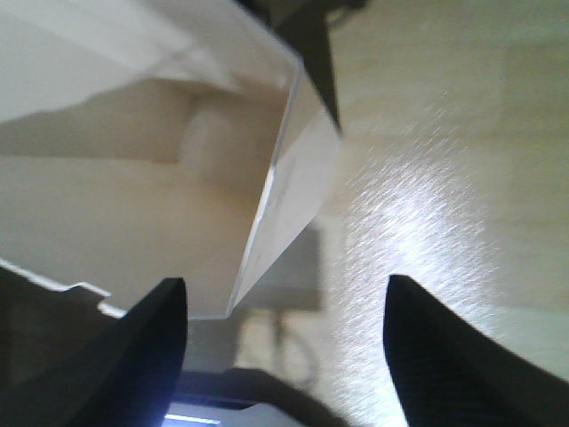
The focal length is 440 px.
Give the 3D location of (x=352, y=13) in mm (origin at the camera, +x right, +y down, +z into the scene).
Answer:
(104, -292, 702)

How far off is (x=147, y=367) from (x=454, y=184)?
0.640 m

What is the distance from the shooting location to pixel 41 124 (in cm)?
46.0

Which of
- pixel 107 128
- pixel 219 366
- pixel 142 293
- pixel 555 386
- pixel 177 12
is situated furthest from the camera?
pixel 219 366

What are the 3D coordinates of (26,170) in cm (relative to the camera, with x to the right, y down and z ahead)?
(-26.5, -2.8, 44.9)

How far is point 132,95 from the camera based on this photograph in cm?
55.7

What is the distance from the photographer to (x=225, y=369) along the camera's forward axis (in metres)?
0.764

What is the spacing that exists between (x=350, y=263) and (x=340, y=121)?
0.751 feet

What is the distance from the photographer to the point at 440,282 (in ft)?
2.184

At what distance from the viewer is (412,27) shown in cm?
67.7

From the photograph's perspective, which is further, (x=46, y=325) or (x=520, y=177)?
(x=46, y=325)

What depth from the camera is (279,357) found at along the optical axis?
0.736 metres

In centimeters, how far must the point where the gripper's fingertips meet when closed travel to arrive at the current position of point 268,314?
64.5

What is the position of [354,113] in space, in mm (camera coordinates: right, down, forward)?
(107, -135, 701)

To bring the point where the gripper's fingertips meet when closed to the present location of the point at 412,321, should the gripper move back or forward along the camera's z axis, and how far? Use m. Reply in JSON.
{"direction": "back", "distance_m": 0.022}

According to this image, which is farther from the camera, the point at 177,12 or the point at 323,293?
the point at 323,293

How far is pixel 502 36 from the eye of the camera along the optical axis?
649 mm

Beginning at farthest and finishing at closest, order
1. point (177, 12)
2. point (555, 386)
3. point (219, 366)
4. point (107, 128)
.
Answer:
point (219, 366) → point (107, 128) → point (177, 12) → point (555, 386)

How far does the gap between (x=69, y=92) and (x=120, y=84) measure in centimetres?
6.6

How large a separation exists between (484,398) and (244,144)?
0.680 m

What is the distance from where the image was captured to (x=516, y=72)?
0.647 metres

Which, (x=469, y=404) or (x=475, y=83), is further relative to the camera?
(x=475, y=83)

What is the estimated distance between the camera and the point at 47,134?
1.541ft

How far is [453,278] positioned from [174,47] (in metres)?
0.502

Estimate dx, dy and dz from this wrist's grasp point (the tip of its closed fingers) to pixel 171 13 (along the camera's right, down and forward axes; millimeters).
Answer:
(-100, -190, 263)

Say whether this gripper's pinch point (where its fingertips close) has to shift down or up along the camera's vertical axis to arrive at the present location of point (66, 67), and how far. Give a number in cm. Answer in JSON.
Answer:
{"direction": "up", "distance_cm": 16.3}

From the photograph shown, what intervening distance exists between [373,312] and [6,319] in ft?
2.326
